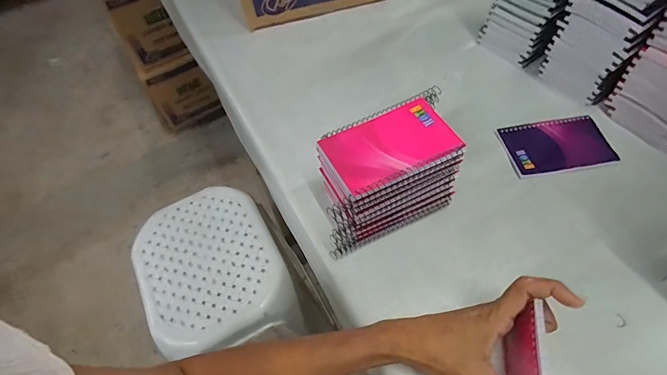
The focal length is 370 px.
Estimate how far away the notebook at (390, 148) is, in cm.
37.7
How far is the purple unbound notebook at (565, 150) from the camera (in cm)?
48.8
